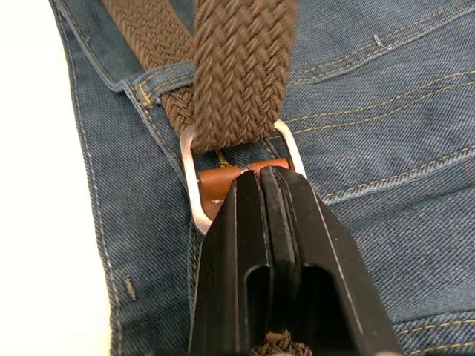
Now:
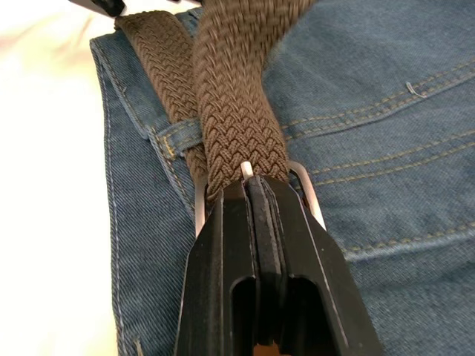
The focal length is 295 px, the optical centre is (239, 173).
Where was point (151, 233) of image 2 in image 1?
[131, 180]
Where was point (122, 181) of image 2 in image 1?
[95, 132]
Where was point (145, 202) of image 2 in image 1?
[122, 151]
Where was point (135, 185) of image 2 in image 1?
[109, 135]
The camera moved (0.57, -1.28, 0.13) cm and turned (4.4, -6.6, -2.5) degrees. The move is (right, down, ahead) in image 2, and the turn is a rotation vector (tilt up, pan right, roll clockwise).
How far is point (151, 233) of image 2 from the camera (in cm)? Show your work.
In image 1: (131, 180)
Lens distortion: small
With the camera's turn undone = (131, 180) rotated by (-4.4, 6.6, 2.5) degrees = (167, 198)
Parallax in y = 198 − 233 = -35 px
Pixels from centre = 198 − 173 = 25 px
Depth = (focal length × move down − pixels from centre × move ahead) / parallax = (295 × (-1.28) − 25 × 0.13) / (-35) = (-377.6 − 3.25) / (-35) = -380.85 / (-35) = 10.9 cm
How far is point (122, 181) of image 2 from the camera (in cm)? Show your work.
In image 1: (95, 132)
Lens distortion: small
With the camera's turn undone = (95, 132) rotated by (-4.4, 6.6, 2.5) degrees = (137, 151)
Parallax in y = 151 − 181 = -30 px
Pixels from centre = 151 − 173 = -22 px
Depth = (focal length × move down − pixels from centre × move ahead) / parallax = (295 × (-1.28) − (-22) × 0.13) / (-30) = (-377.6 − (-2.86)) / (-30) = -374.74 / (-30) = 12.5 cm
